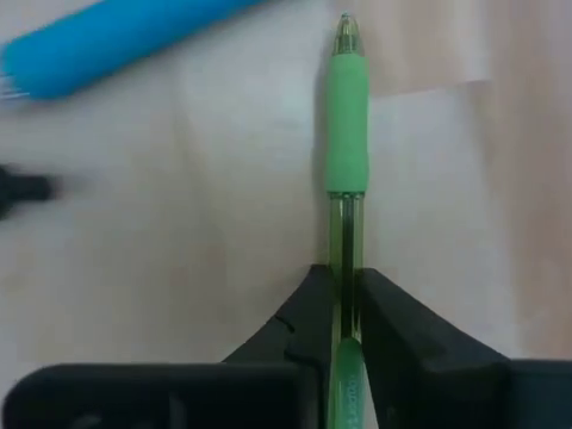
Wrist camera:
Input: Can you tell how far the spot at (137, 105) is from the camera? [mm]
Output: About 81 mm
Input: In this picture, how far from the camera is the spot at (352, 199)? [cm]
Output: About 9.0 cm
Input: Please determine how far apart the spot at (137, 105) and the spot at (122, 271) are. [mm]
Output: About 35 mm
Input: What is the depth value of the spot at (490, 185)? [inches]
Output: About 4.1 in
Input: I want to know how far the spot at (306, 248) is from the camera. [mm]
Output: About 93 mm
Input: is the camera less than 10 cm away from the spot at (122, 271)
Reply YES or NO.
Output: YES
